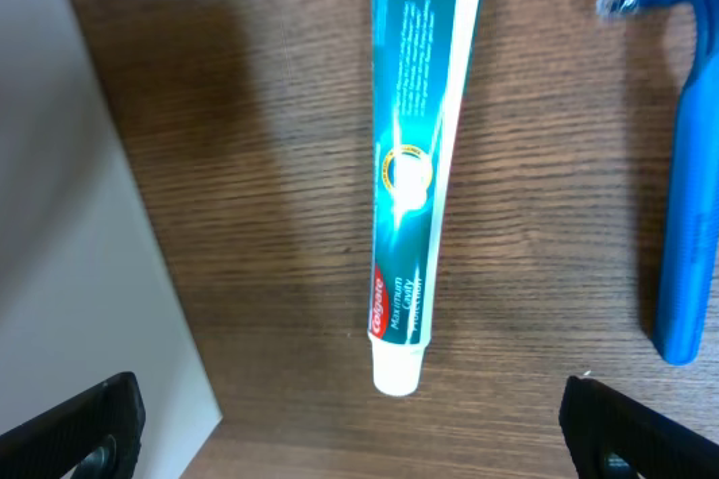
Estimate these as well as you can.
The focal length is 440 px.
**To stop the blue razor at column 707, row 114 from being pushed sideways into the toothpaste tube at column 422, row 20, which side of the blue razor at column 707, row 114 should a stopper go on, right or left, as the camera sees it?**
Left

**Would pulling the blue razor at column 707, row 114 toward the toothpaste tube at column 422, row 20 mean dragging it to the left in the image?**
Yes

